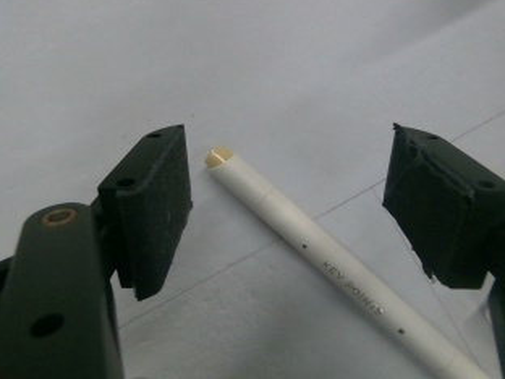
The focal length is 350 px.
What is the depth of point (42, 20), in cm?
15.3
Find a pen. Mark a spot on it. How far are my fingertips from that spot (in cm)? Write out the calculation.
Where the fingertips would meet: pixel (280, 169), depth ≈ 10.8 cm
Pen: pixel (311, 250), depth ≈ 13.3 cm
Ahead = object depth - fingertip depth = 13.3 - 10.8 = 2.5 cm
Right of the fingertips ≈ 1.3 cm
Down from the fingertips ≈ 2.9 cm
Total distance = √(ahead² + right² + down²) = √(2.5² + 1.3² + 2.9²) = 4.0 cm
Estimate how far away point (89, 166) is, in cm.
14.2
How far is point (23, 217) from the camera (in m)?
0.136
